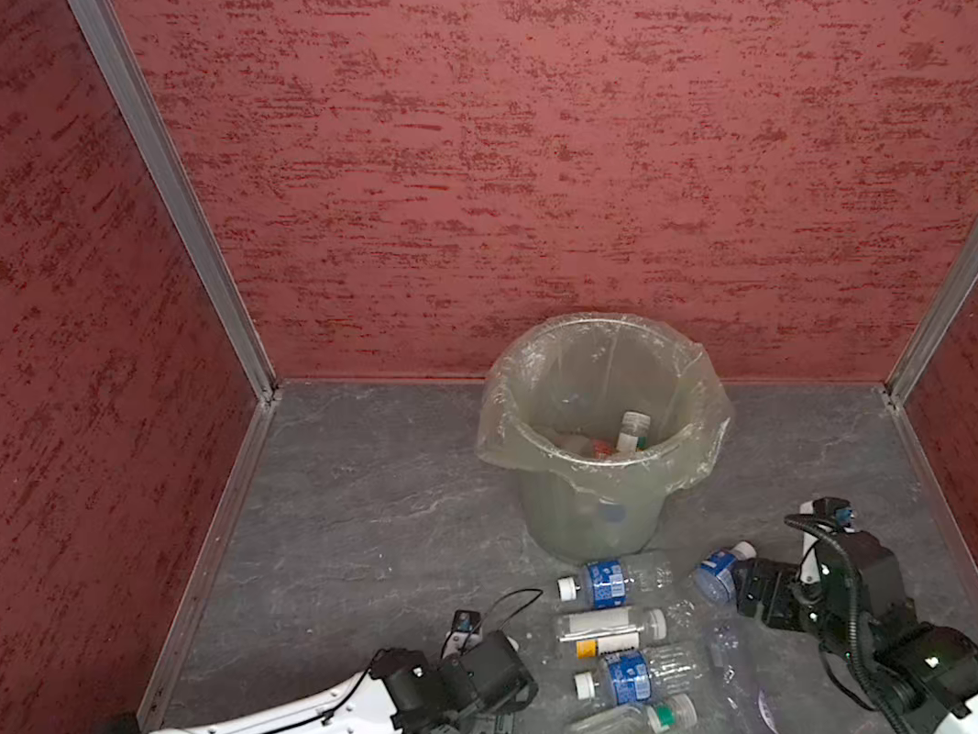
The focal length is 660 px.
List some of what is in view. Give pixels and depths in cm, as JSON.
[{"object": "clear plastic bin liner", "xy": [612, 409], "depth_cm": 101.0}, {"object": "tall clear bottle white cap", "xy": [751, 690], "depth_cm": 88.5}]
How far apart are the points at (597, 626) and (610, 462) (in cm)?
28.1
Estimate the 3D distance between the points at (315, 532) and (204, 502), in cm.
20.9
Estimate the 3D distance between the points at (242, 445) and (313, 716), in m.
0.825
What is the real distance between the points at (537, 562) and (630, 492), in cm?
25.7
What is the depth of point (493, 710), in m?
0.661
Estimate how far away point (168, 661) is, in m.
0.962
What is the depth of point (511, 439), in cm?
80.2
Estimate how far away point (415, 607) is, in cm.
95.3
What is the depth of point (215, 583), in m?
0.996
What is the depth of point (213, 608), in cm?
96.2
